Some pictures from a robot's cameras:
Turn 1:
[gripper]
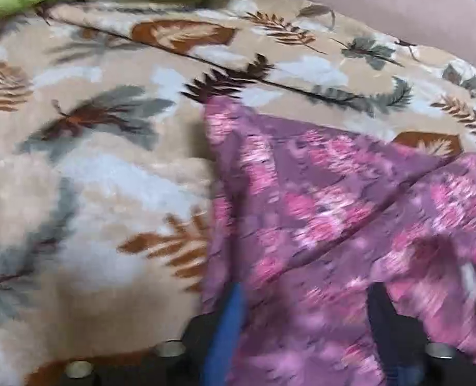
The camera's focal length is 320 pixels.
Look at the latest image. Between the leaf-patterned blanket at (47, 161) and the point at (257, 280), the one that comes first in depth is the point at (257, 280).
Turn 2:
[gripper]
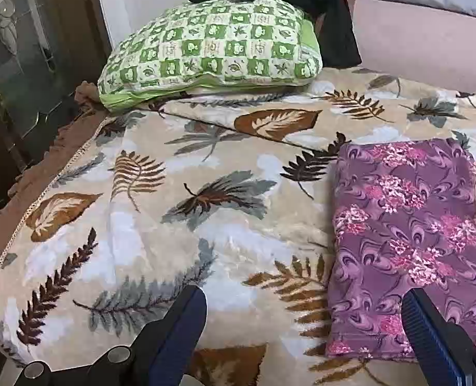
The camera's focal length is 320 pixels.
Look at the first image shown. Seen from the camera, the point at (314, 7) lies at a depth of 54.1 cm.
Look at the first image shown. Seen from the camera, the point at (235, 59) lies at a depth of 39.2 cm.
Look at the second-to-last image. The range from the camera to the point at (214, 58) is 39.1 cm.
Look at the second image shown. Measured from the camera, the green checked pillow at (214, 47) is 60.6 cm away.
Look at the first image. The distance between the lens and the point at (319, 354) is 19.1 cm.
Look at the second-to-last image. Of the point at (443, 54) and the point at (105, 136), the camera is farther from the point at (443, 54).
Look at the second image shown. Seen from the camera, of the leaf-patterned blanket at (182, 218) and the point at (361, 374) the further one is the leaf-patterned blanket at (182, 218).
